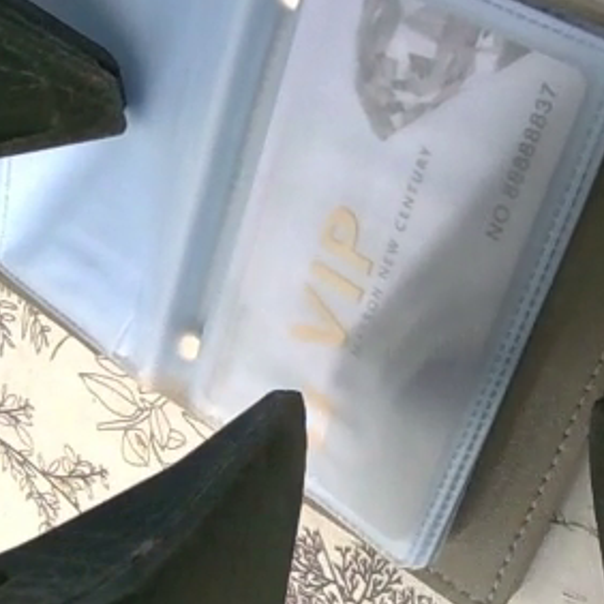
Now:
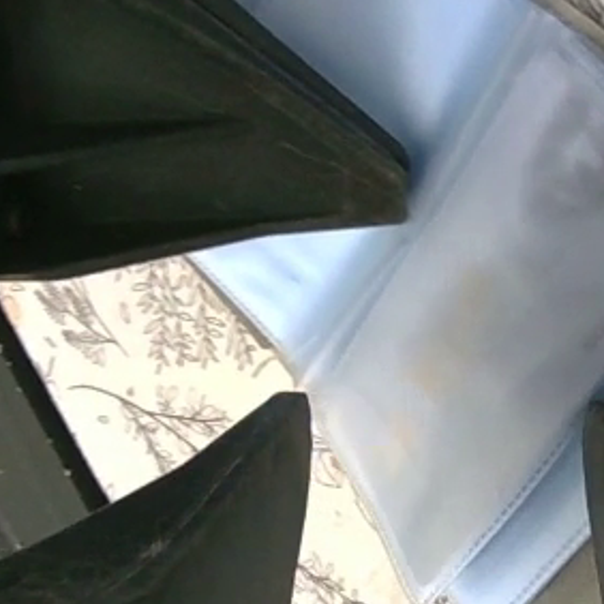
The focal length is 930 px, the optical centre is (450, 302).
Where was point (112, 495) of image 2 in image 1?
out of view
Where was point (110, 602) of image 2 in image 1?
on the gripper
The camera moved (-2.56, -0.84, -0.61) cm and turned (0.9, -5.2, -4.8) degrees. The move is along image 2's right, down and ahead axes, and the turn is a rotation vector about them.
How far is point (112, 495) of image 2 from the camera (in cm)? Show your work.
Same point in image 1: out of view, so can't triangulate
Depth by eye ≈ 26.3 cm
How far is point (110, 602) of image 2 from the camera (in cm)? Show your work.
Same point in image 1: it moves with the camera, so can't triangulate
Depth by eye ≈ 6.7 cm
